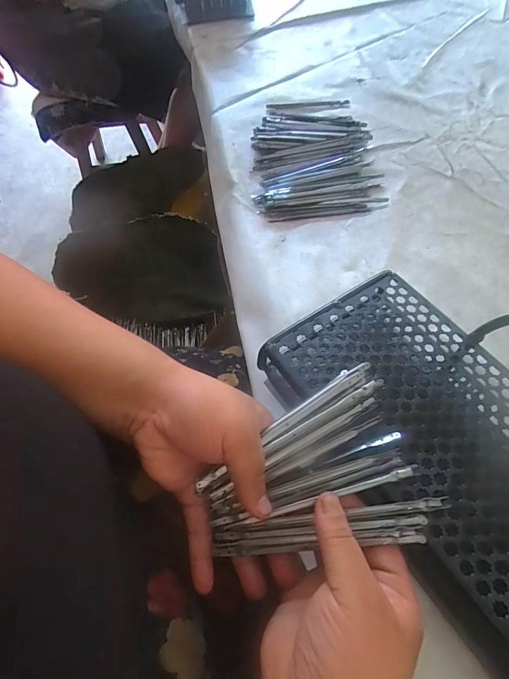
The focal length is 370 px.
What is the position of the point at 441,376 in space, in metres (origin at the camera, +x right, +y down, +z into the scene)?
(0.144, 0.029, 0.284)

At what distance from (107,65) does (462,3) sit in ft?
2.459

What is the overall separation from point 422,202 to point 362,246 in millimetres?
115

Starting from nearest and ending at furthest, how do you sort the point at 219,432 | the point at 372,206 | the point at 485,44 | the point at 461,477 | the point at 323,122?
1. the point at 219,432
2. the point at 461,477
3. the point at 372,206
4. the point at 323,122
5. the point at 485,44

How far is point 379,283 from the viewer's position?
1.082ft

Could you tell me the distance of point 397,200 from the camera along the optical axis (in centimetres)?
48.6

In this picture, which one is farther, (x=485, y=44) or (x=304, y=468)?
(x=485, y=44)

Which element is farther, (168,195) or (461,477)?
(168,195)

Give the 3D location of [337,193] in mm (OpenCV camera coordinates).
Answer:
(110, -194, 493)

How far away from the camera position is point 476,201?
1.582 ft

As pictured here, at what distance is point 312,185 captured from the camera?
1.616ft

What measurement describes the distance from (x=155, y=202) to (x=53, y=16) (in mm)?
380

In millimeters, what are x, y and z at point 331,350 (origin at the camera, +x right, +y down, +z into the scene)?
(61, 9, 292)

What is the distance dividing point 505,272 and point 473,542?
1.042 ft

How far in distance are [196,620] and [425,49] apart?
89.7 cm

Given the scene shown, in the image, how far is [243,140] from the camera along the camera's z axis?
550 mm

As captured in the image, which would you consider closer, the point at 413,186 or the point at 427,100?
the point at 413,186

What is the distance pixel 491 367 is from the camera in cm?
28.7

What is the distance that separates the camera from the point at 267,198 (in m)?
0.489

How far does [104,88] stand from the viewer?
0.853 meters

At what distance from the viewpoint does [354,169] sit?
50.4cm

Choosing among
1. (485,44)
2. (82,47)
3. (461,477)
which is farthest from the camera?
(82,47)

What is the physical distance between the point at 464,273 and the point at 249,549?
37.2 cm
